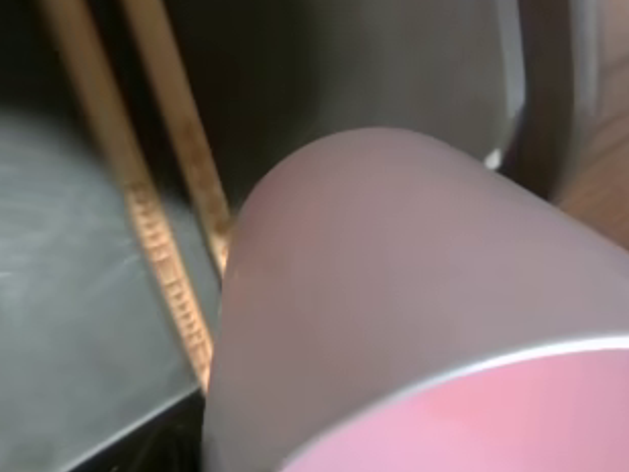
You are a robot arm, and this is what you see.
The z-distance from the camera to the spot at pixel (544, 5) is 182 millimetres.
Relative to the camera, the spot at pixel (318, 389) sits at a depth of 70 millimetres.
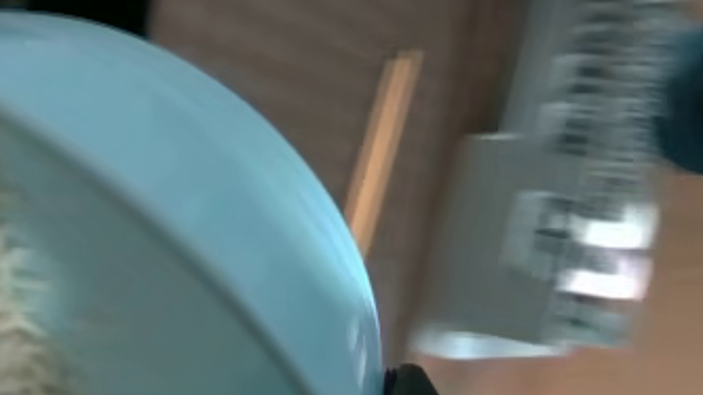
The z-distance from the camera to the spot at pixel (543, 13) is 526 millimetres.
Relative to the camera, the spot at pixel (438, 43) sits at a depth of 451 millimetres.
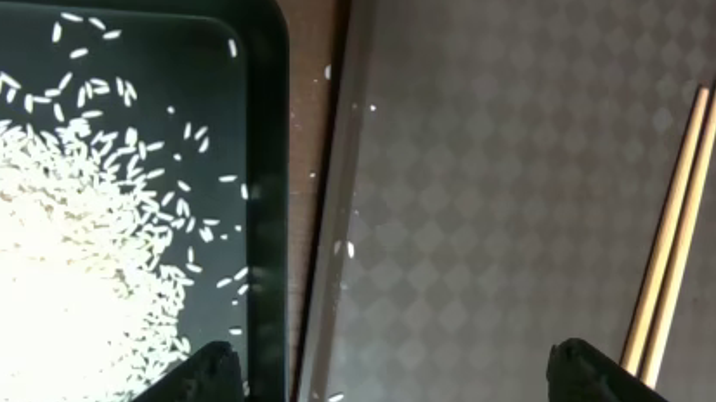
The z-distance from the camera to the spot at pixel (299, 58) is 231 millimetres.
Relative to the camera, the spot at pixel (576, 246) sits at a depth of 275 millimetres.
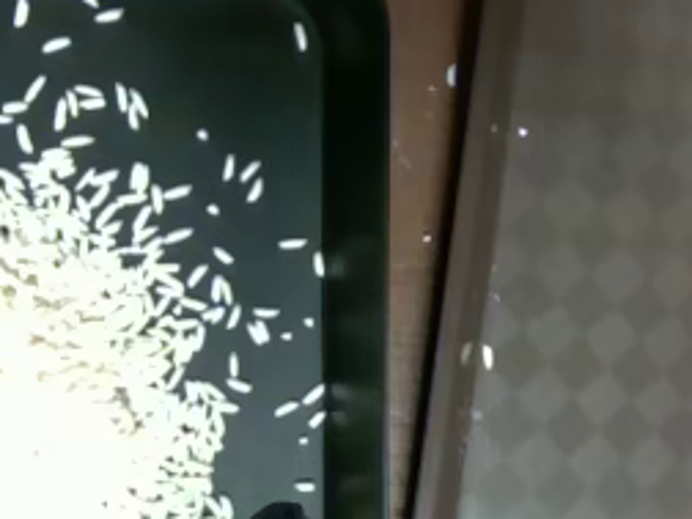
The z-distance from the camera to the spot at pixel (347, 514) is 234 millimetres.
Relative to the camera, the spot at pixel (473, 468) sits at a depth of 241 millimetres.
